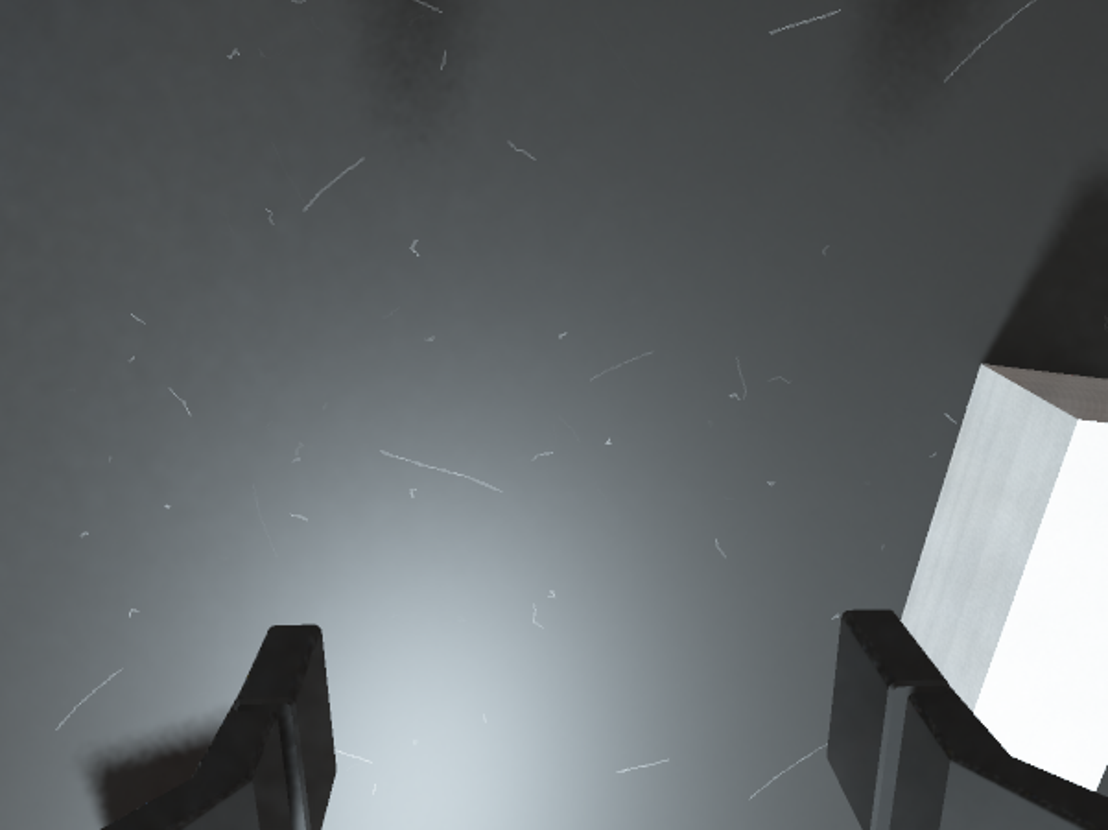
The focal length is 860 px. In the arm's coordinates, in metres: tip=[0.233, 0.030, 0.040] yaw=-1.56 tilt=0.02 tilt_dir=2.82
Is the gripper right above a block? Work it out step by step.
Block: pixel (1025, 569)
Where the gripper would land: (555, 474)
Offset right in the image ≈ 0.090 m
Offset up in the image ≈ -0.007 m
Image right, in the arm's axes = (cos(yaw), sin(yaw)) = (cos(-1.56), sin(-1.56)) = (0.011, -1.000)
Image up, in the arm's axes = (-sin(yaw), cos(yaw)) = (1.000, 0.011)
Move = offset right × image right + offset up × image up = 0.090 × (0.011, -1.000) + (-0.007) × (1.000, 0.011) = (-0.006, -0.090) m
New position = tip + move = (0.233, 0.030) + (-0.006, -0.090) = (0.227, -0.060) m
Length of the move = √((-0.006)² + (-0.090)²) = 0.090 m
Lined up (within 0.02 m)? 0.090 ≥ 0.02, so no
